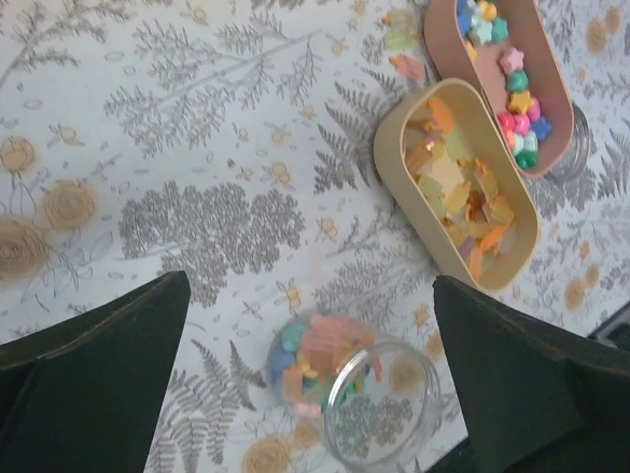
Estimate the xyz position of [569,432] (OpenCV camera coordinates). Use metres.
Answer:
(0.043, 0.033, 0.072)

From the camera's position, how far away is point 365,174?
13.92 inches

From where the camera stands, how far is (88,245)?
263 millimetres

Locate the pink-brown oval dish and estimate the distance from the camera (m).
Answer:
(441, 18), 0.339 m

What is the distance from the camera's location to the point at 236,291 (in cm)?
31.0

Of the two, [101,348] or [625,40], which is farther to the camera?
[625,40]

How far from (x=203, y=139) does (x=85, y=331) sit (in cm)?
22.0

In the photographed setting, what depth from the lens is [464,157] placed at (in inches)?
15.20

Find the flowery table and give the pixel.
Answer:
(193,131)

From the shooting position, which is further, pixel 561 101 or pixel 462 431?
pixel 462 431

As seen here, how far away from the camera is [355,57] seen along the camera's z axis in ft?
1.12

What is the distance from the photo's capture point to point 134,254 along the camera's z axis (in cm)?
27.6

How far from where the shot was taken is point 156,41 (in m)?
0.27

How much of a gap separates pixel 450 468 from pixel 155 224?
0.38 meters

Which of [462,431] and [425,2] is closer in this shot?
[425,2]

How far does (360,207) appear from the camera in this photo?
0.35m

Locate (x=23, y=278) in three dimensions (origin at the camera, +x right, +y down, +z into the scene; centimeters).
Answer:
(-17.4, 2.5, 24.8)

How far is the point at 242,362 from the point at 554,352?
26.7 cm

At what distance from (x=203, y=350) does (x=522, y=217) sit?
12.32 inches
